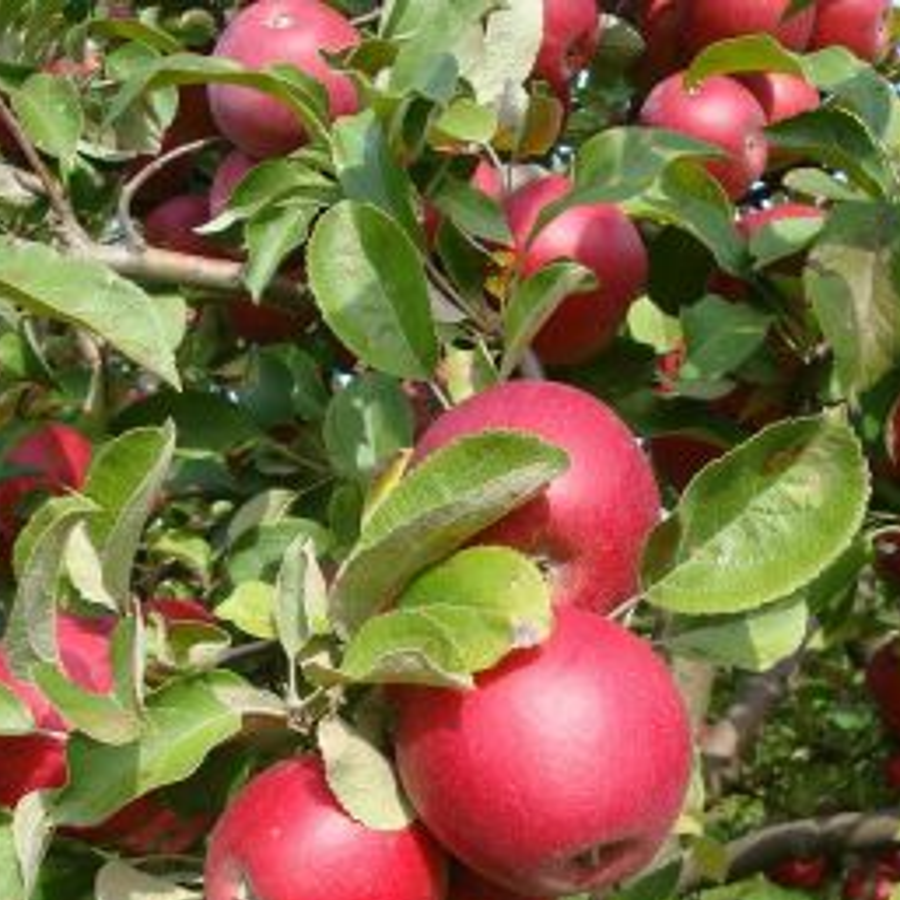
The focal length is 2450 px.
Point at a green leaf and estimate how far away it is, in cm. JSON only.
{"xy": [57, 292], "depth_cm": 69.4}
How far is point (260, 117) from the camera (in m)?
0.846
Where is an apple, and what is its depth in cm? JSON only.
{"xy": [551, 761], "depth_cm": 63.6}
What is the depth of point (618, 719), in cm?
64.5
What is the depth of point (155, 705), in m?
0.657
